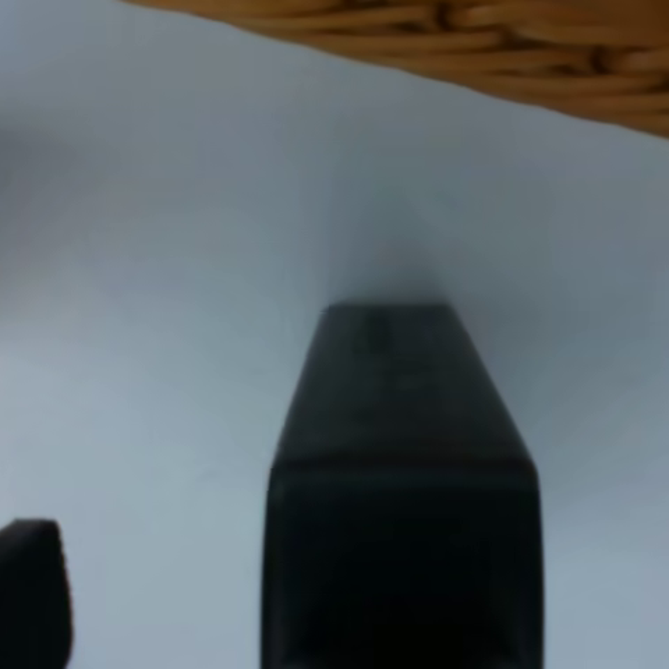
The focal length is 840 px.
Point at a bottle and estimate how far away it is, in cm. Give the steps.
Position in the image: (395, 460)
Edges: (269, 485), (537, 485)
Apparent size = 537 - 269 = 268 px
Real size: about 3.3 cm
Depth = focal length * real size / apparent size = 840 * 3.3 / 268 = 10.3 cm
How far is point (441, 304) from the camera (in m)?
0.209
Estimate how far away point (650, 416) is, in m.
0.221
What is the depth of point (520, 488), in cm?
10.1
